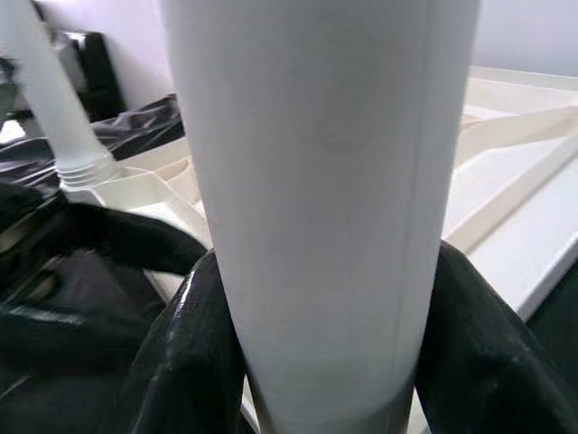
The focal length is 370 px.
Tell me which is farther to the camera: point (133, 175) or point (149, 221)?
point (133, 175)

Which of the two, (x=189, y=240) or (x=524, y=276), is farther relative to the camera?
(x=524, y=276)

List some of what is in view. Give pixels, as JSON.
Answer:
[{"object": "leg", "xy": [324, 180]}]

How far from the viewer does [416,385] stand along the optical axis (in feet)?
0.22

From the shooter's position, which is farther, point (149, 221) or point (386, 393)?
point (149, 221)

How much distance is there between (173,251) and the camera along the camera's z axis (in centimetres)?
15.8

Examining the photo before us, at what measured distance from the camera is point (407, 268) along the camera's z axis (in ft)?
0.17

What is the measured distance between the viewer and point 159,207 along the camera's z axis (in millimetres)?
324

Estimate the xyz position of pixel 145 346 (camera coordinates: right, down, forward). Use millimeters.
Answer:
(-23, 21, 57)

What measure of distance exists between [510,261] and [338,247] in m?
0.23

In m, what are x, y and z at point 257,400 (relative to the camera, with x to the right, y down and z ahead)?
(-0.006, 0.036, 0.069)

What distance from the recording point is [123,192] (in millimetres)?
315

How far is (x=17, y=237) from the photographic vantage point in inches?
5.48

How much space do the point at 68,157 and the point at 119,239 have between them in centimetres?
17.6

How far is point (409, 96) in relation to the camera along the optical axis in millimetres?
47

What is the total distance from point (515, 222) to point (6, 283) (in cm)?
30.9

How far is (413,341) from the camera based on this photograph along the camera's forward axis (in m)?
0.06
